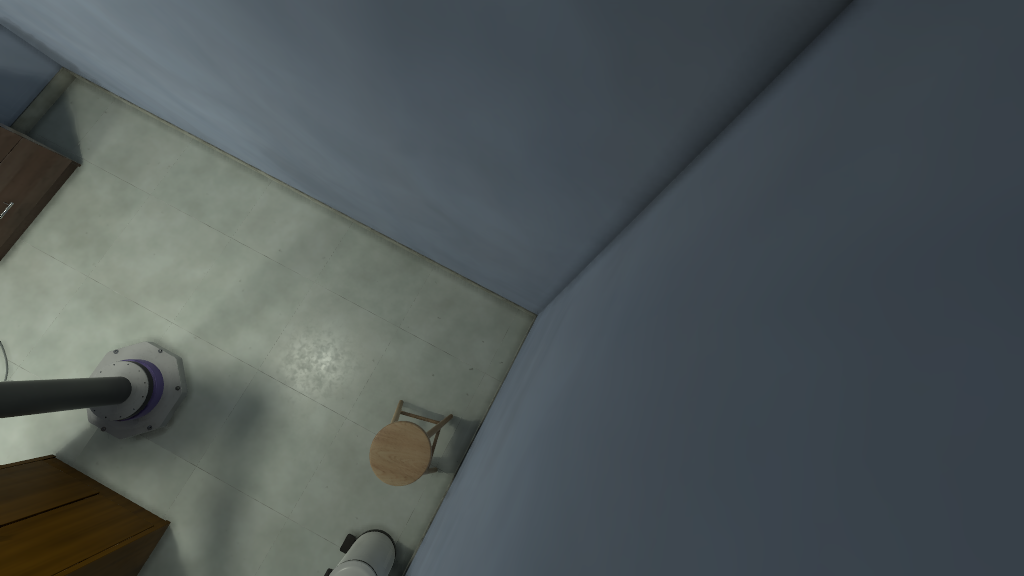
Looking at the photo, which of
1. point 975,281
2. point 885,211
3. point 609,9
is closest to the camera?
point 975,281

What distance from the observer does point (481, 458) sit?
128.5 cm

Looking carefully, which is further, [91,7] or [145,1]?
[91,7]

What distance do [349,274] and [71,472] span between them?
179.4 cm

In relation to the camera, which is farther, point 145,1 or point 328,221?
point 328,221

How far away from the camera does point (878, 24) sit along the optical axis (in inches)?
9.63

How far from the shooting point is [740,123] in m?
0.41

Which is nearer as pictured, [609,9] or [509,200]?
[609,9]

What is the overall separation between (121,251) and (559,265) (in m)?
2.80

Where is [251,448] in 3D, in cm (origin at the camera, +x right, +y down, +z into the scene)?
(-148.9, 91.8, 223.2)

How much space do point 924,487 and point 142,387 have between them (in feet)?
9.78

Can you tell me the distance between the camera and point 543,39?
0.47 meters

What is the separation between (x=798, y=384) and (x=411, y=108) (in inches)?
31.88

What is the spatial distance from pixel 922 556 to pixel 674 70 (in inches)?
17.84

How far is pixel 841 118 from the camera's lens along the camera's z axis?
0.23m

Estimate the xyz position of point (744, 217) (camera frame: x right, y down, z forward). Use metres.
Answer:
(0.173, -0.052, 0.291)

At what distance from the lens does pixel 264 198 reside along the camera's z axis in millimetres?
2503

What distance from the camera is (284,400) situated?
2.29 m

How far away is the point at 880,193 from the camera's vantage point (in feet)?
0.56

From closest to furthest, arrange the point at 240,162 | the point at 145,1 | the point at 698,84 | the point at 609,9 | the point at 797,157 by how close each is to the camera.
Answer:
the point at 797,157
the point at 609,9
the point at 698,84
the point at 145,1
the point at 240,162

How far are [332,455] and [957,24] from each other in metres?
2.64

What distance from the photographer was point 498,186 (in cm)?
92.8

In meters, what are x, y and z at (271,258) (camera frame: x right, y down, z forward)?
(-1.500, -0.184, 2.435)
